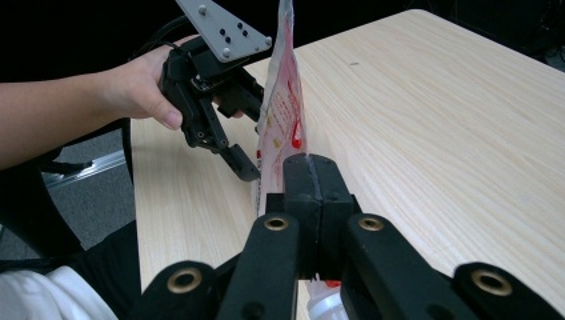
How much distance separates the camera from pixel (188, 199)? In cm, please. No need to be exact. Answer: approximately 35 centimetres
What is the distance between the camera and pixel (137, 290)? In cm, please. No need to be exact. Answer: approximately 36 centimetres
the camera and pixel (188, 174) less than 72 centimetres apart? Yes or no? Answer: yes
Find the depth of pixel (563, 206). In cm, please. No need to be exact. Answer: approximately 28 centimetres
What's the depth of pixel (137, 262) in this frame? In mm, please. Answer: approximately 386 millimetres
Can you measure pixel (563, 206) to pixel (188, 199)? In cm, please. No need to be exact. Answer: approximately 39 centimetres
